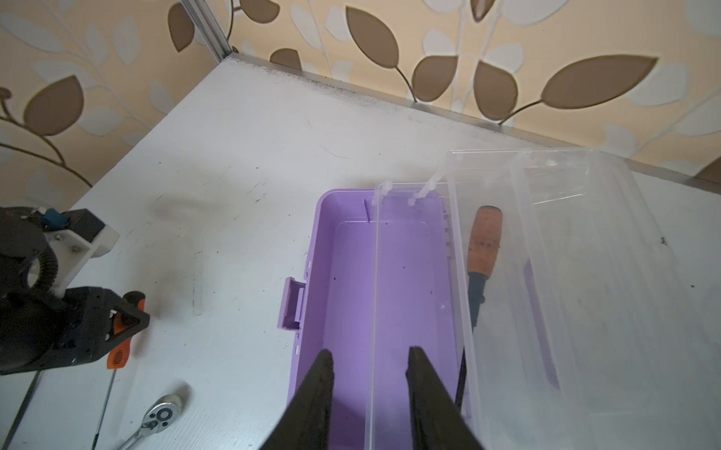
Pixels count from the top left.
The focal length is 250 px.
Q1. Report the distance the wooden-handled screwdriver at [484, 244] lies ahead of the fingertips along the gripper's heading. Answer in cm.
A1. Estimated 13.5 centimeters.

Q2. Report the distance the orange screwdriver at [118, 357] lies ahead of the fingertips along the gripper's heading. Answer in cm.
A2. Estimated 14.2 centimeters.

Q3. Report the distance the purple handle at [291, 305] lies ahead of the fingertips along the gripper's heading. Answer in cm.
A3. Estimated 13.6 centimeters.

Q4. What's the left-right separation from the fingertips to the wooden-handled screwdriver at [484, 244] in cm?
A4. 10.8 centimeters to the right, more or less.

Q5. lateral offset of the orange screwdriver at [118, 357] from the gripper fingers in cm?
A5. Approximately 29.8 centimeters to the left.

Q6. is the purple handle at [291, 305] more right than the gripper fingers
(Y/N)
A6. N

